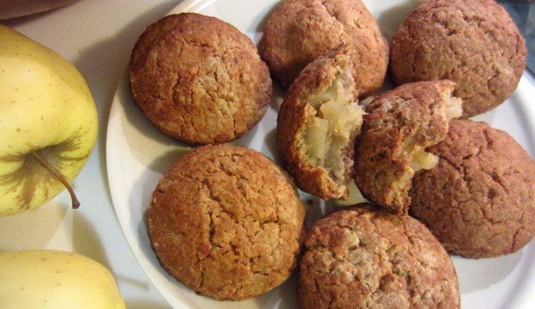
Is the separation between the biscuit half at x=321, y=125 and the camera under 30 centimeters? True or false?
True
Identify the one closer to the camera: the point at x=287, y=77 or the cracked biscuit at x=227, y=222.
cracked biscuit at x=227, y=222
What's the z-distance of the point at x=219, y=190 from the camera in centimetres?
23.4
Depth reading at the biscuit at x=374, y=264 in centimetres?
23.0
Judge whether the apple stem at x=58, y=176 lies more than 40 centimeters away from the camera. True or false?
False
